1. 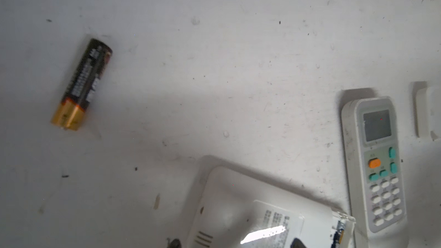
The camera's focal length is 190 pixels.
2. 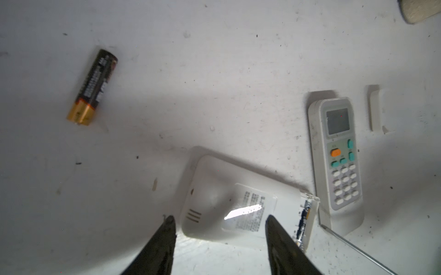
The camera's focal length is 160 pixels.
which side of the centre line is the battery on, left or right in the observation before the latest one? left
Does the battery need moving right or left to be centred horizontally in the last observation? right
